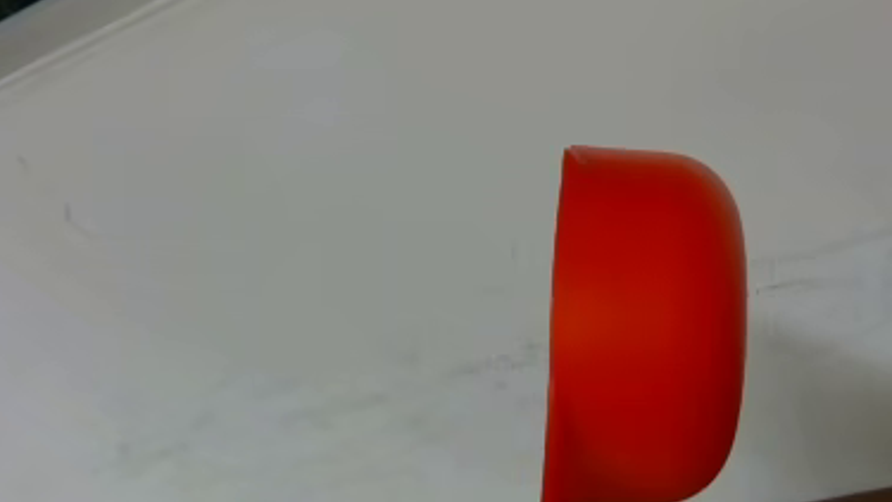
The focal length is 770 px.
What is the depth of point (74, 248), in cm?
40.0
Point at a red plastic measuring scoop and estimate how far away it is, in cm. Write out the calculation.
Location: (648, 310)
Endpoints: (550, 362), (743, 372)
Size in the image = sqrt((743 - 550)^2 + (372 - 362)^2) = 193 px
Actual size ≈ 2.5 cm
Depth = focal length * actual size / size in the image = 770 * 2.5 / 193 = 10.0 cm
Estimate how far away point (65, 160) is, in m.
0.374
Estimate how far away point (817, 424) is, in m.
0.404
